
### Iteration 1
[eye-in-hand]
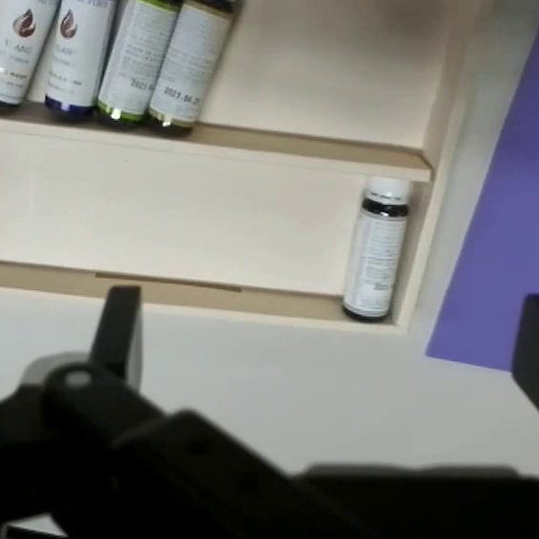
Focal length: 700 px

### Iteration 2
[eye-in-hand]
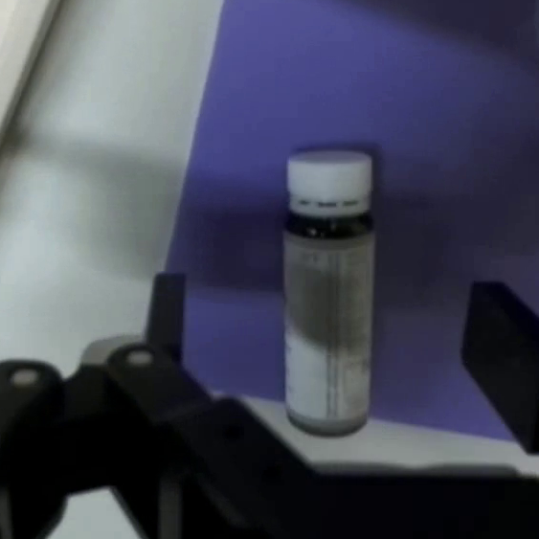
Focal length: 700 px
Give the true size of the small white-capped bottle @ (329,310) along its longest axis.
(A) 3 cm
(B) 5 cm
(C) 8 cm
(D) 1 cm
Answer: (C)
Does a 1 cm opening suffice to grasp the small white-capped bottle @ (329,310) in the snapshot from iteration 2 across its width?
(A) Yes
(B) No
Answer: (B)
